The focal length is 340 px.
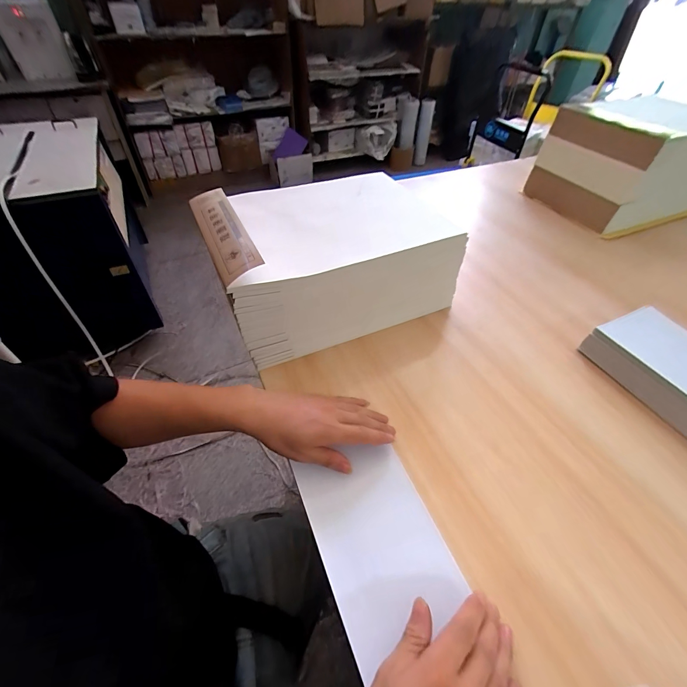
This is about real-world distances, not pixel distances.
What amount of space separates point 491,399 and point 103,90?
280.7 centimetres

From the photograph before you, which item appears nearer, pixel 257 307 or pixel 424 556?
pixel 424 556

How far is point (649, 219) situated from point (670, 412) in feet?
1.927

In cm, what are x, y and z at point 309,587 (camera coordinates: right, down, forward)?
(-5.4, 39.5, 54.5)

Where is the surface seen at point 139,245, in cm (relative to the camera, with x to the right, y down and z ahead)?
(-125.3, -60.4, 206.7)

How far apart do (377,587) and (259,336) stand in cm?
32.7

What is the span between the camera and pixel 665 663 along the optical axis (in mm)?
303

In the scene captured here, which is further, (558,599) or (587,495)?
(587,495)

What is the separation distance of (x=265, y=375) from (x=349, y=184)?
1.268 ft

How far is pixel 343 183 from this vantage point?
63.5cm

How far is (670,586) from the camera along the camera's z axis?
353 mm

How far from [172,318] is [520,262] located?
5.464ft

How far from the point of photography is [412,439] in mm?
450

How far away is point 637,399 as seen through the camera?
50.8 cm

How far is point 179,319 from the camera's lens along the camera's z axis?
1.740 meters

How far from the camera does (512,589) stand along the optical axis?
34.0cm

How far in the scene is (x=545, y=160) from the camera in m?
0.872

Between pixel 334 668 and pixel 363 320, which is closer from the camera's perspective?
pixel 363 320

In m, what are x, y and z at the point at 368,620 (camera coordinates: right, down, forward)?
(0.024, 0.258, 0.314)

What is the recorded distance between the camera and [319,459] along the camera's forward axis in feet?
1.276

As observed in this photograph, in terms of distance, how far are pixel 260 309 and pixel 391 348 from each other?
0.227m

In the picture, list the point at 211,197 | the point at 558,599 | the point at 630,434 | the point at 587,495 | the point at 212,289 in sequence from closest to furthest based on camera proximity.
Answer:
the point at 558,599
the point at 587,495
the point at 630,434
the point at 211,197
the point at 212,289

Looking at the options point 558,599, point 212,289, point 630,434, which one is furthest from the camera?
point 212,289
